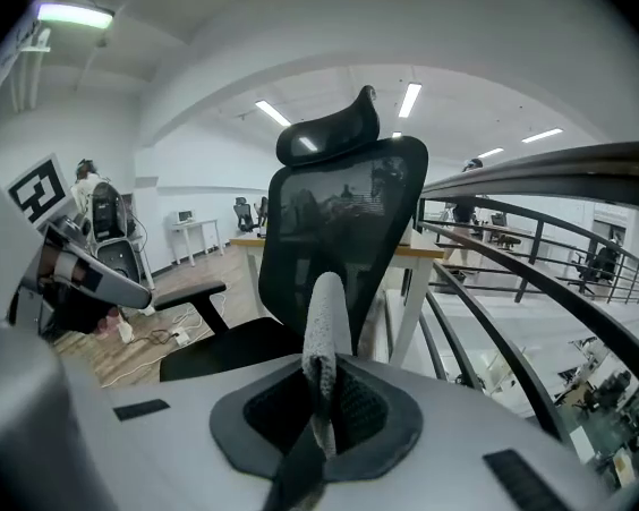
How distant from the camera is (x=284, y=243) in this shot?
513 mm

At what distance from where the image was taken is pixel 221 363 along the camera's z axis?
418 millimetres

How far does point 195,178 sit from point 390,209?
3952 mm

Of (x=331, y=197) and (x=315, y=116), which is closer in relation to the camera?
(x=331, y=197)

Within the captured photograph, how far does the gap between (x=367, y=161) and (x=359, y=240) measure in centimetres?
16.7

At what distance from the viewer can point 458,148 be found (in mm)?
3684

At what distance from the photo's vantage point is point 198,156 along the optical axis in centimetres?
282.5

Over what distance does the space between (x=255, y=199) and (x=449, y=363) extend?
529.5cm

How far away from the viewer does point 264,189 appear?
505.2 cm

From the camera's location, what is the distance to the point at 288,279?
49.6cm

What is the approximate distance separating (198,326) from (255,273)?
972 mm

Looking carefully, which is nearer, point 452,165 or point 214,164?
point 214,164

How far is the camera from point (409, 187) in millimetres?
263

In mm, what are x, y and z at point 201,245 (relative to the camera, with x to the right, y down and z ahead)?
(-2529, -252, 3268)

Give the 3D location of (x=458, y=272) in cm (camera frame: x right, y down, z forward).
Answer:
(135.2, 14.4, 138.3)

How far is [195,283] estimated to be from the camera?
6.507 feet

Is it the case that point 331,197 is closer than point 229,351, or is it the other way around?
point 331,197
